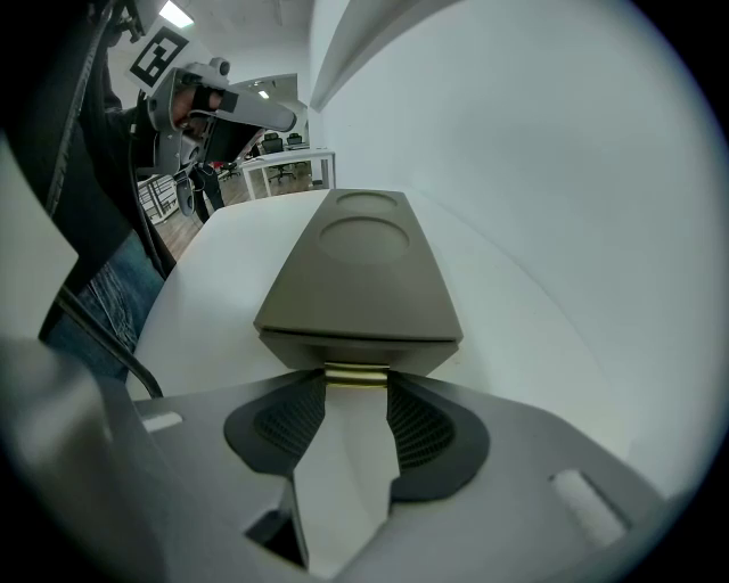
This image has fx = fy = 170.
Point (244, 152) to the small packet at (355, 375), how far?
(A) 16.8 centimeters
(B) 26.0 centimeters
(B) 26.0 centimeters
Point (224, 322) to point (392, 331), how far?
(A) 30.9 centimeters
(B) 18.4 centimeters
(B) 18.4 centimeters
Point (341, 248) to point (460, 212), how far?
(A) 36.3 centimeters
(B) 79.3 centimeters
(A) 36.3 centimeters
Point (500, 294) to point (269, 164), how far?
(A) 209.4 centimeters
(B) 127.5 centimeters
(A) 209.4 centimeters
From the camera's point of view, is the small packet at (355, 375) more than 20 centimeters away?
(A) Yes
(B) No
(B) No
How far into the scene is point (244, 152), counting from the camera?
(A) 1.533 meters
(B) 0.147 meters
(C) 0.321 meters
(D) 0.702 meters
(B) 0.147 meters
